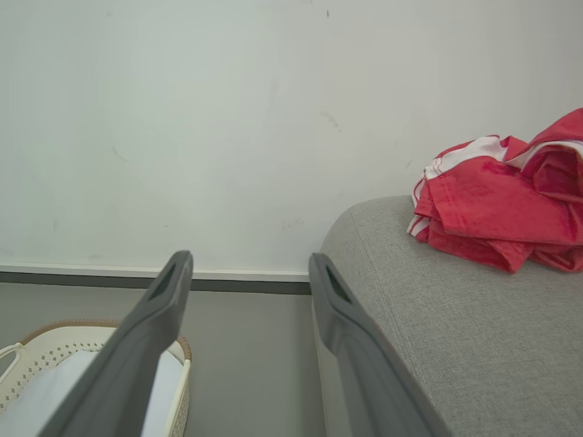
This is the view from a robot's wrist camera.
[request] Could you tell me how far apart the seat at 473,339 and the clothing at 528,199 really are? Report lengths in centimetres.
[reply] 14.2 cm
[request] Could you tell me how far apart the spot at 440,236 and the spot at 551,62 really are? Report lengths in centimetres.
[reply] 43.6 cm
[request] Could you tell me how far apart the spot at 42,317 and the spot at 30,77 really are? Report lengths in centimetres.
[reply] 53.9 cm
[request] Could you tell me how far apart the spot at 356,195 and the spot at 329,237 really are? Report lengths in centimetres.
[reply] 16.3 cm
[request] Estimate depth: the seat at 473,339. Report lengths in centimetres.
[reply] 24.6 cm
